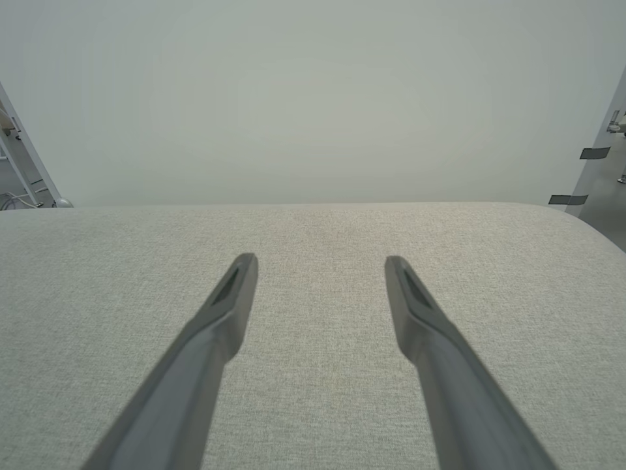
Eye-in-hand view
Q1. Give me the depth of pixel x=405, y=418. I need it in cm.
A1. about 21.5cm

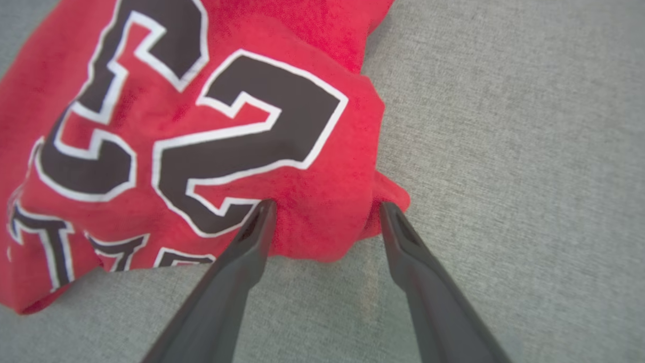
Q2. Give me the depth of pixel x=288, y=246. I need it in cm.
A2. about 11.1cm

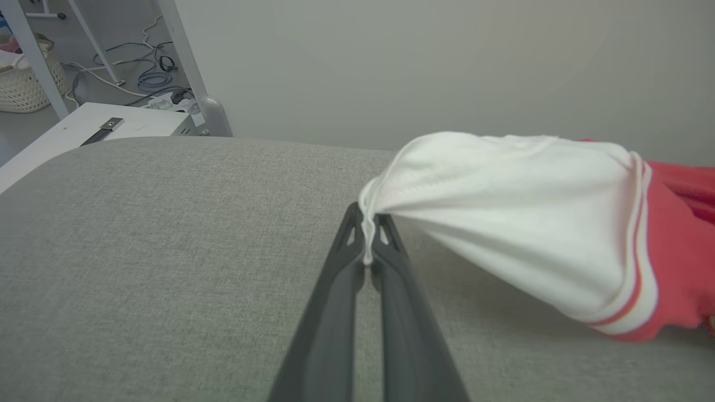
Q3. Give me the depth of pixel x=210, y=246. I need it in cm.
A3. about 17.0cm

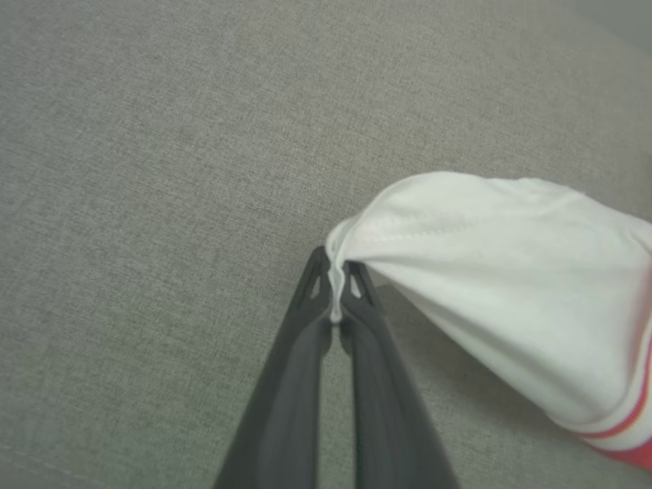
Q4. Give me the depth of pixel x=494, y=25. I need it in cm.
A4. about 24.4cm

